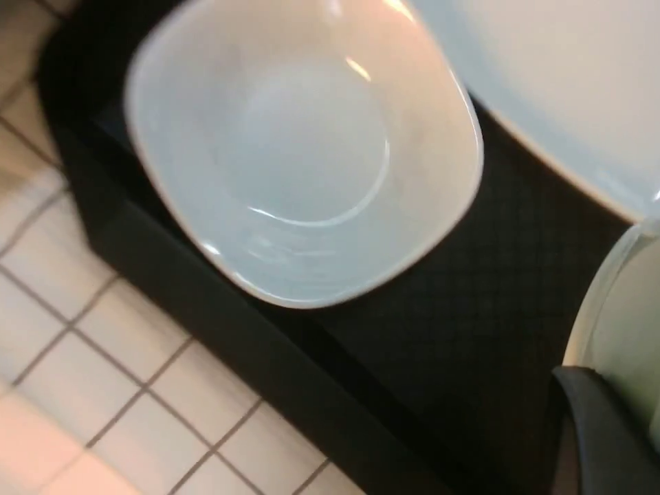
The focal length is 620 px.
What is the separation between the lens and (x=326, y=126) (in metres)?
0.263

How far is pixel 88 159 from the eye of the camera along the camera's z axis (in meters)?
0.246

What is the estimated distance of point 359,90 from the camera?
0.863 ft

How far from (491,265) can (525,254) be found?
0.017m

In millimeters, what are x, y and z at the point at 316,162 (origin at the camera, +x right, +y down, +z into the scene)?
(-6, -36, 264)

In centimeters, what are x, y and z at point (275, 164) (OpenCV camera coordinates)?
(-2.3, -3.5, 26.2)

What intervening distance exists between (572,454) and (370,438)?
16.8 cm

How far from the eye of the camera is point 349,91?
263 millimetres

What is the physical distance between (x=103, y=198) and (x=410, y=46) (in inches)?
5.25

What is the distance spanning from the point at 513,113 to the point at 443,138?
0.034 meters

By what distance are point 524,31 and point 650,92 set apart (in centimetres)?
6.5

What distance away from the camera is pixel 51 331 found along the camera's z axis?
26.4cm

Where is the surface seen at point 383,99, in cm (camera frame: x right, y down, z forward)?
(2.3, -6.3, 26.4)

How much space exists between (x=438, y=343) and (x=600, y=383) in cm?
17.7

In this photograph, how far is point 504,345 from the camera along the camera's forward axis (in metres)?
0.283

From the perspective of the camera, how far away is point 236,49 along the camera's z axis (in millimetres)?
245

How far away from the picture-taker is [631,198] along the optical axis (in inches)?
10.67

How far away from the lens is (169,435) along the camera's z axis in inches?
10.73
